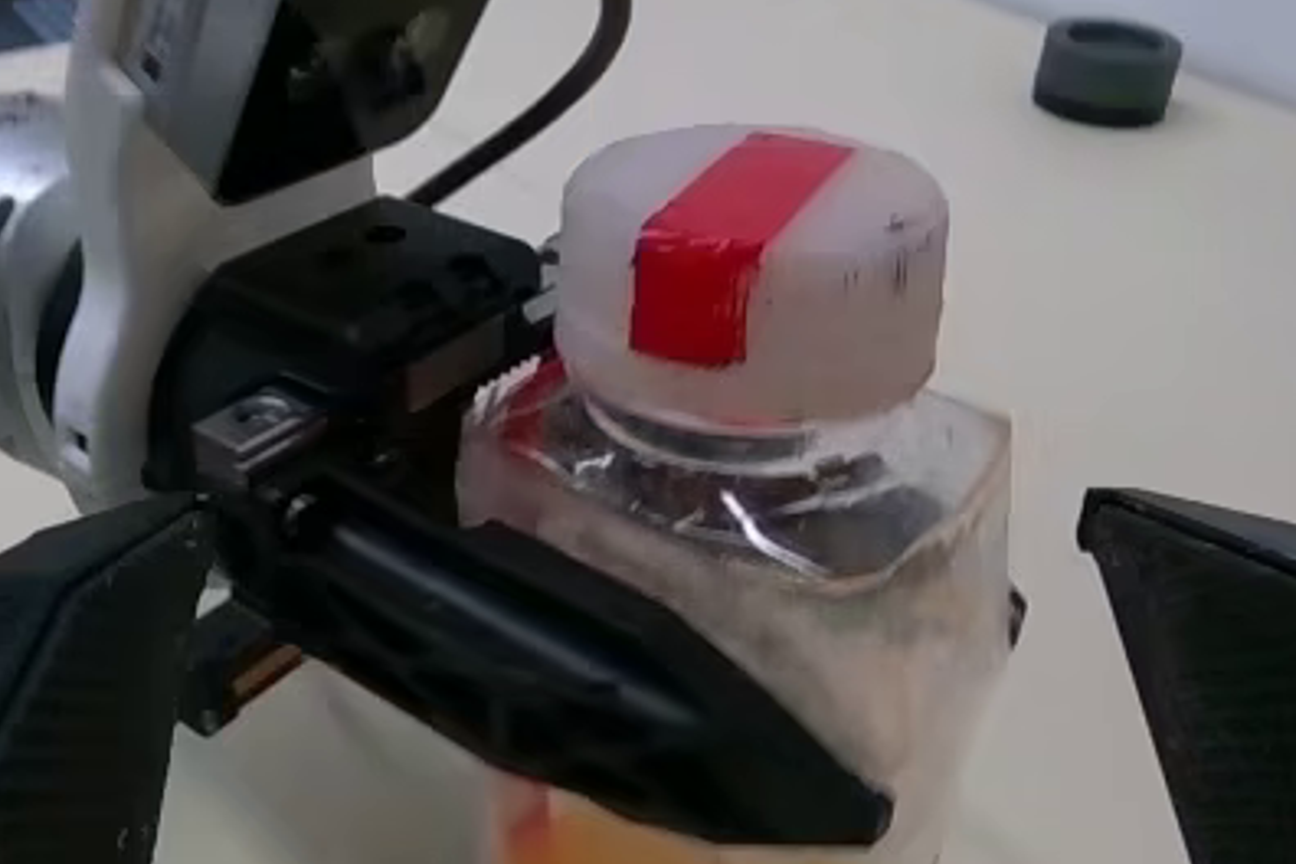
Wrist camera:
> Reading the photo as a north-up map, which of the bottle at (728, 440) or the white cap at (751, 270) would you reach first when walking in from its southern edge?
the bottle
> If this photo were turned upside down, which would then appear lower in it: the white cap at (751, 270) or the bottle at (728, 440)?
the white cap
